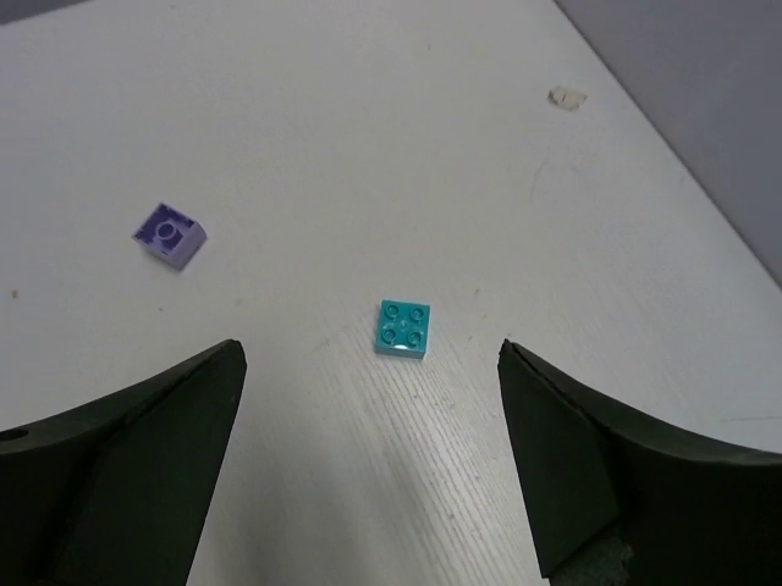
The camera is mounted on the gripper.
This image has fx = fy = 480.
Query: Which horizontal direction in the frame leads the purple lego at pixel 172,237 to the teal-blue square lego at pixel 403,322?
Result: Right.
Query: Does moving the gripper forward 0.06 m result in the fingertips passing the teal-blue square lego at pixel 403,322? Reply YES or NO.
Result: NO.
